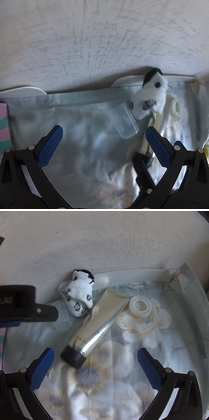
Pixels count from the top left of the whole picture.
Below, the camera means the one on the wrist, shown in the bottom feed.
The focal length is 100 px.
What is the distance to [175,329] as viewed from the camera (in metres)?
0.161

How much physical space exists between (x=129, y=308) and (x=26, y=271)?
8.74 inches

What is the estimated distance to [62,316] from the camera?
0.191 metres

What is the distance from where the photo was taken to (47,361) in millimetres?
79

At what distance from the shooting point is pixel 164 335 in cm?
15.8

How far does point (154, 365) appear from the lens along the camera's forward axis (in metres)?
0.071

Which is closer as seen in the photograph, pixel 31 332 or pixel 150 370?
pixel 150 370

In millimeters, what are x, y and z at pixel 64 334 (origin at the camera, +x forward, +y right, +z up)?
(174, -76, -35)

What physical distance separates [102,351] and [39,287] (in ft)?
0.625

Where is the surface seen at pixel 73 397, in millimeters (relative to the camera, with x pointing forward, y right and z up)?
(117, -49, -136)

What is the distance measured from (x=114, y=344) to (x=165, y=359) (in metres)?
0.097

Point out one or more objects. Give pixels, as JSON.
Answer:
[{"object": "clear bin", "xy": [135, 274]}]

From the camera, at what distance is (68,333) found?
17.4 centimetres

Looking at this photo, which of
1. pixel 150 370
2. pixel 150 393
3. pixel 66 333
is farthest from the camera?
pixel 66 333

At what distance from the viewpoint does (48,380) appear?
131 mm

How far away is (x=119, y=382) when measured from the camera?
128 millimetres

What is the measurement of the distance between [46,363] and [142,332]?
155 mm

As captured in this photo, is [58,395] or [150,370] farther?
[58,395]
